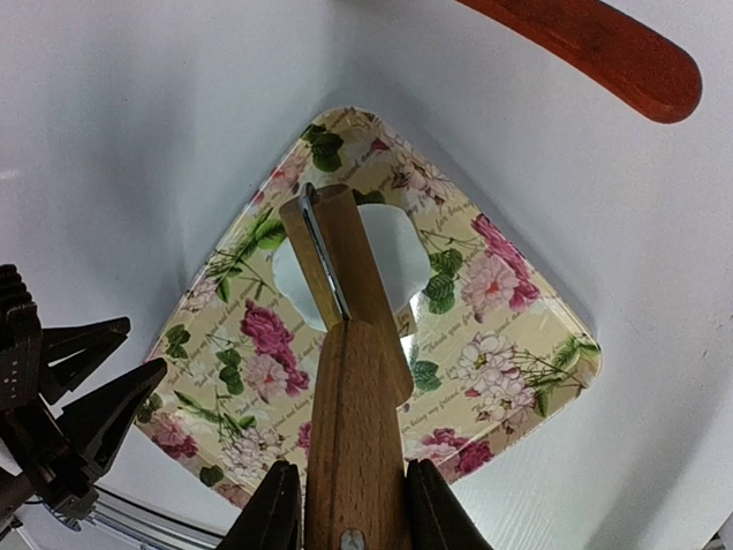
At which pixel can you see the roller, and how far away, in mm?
[349,332], 134 mm

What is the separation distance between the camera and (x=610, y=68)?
0.091 meters

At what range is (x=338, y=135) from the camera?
0.199m

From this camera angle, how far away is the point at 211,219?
226 mm

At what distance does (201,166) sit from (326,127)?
0.266ft

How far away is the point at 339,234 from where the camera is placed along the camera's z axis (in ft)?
0.481

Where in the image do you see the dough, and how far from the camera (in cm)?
(410, 254), 20.2 cm

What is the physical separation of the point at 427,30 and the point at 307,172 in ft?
0.326

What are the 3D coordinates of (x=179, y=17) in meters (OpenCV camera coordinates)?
(-0.114, -0.157, 0.189)

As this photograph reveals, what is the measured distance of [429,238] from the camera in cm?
20.8

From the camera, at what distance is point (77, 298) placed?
0.266 metres

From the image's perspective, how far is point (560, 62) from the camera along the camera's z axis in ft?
0.559

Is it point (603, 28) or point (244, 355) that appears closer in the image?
point (603, 28)

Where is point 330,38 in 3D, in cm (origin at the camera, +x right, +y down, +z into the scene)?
(-1.9, -12.5, 18.5)

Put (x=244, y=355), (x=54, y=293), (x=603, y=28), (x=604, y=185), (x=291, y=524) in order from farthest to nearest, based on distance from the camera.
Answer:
1. (x=54, y=293)
2. (x=244, y=355)
3. (x=604, y=185)
4. (x=603, y=28)
5. (x=291, y=524)

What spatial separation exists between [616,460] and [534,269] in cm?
17.7

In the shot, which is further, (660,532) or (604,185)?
(660,532)

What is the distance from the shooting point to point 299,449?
10.56 inches
